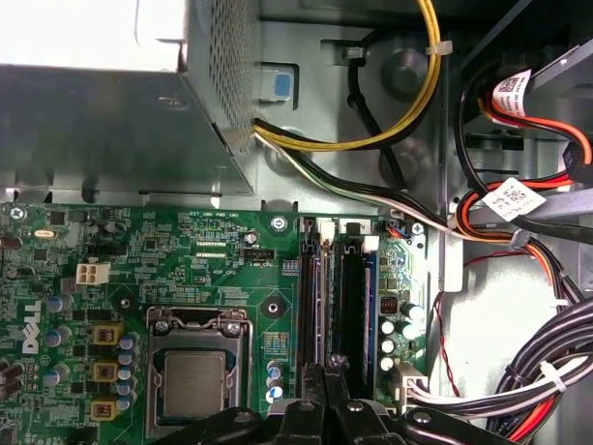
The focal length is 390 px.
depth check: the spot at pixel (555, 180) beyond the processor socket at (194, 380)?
no

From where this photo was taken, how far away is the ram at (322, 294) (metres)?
Its depth is about 0.193 m.

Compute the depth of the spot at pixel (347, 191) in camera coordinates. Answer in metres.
Roughly 0.198 m.

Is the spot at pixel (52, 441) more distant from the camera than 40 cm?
no

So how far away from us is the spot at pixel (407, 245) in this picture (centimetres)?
About 20.0 cm.

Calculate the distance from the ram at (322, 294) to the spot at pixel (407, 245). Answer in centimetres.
About 5.2 cm, straight-line.

